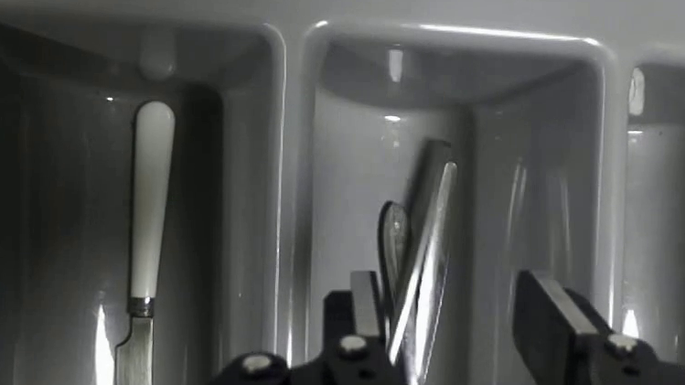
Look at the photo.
The estimated depth of point (615,84) from the camera is 24.6cm.
Comparing how far point (278,10) and the white-handled knife at (151,198) are from the camera, the farther is the white-handled knife at (151,198).
The 3D distance between point (529,73) and the white-handled knife at (151,198) comes to 18.1cm.
Point (255,382) is at a depth of 11.3cm.
Point (160,278) and point (615,84) are 21.8cm apart.
Point (160,278) lies at roughly 30.1cm from the camera.
The camera's distance to point (268,238) comes out to 22.7cm.
